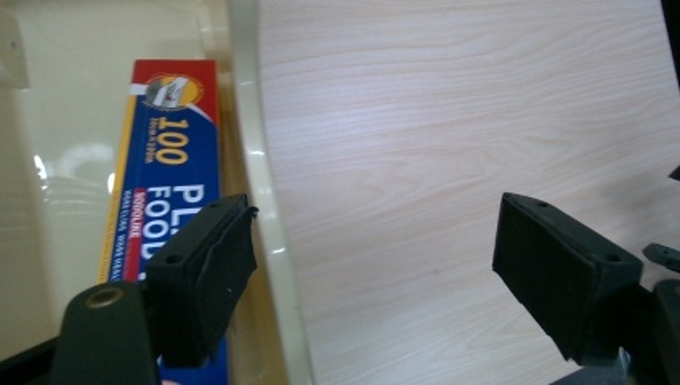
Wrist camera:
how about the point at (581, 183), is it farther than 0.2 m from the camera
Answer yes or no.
yes
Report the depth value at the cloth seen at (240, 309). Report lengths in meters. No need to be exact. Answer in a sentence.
I can't tell, because I don't see any cloth.
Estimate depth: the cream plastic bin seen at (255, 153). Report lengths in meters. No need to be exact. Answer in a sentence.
The photo places the cream plastic bin seen at (255, 153) at a depth of 0.15 m.
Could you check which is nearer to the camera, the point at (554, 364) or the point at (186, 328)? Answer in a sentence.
Between the point at (554, 364) and the point at (186, 328), the one more in the foreground is the point at (186, 328).
